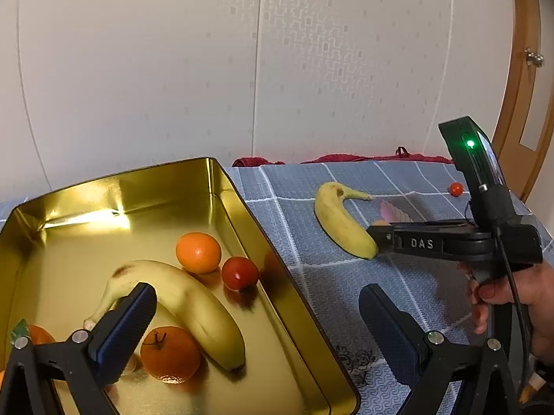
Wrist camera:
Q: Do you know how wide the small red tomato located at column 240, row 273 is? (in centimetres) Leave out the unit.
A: 3
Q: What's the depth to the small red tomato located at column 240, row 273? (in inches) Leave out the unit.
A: 7
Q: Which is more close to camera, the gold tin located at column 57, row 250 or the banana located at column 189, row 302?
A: banana
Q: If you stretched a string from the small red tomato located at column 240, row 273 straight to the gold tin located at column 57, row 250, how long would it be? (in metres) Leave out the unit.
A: 0.21
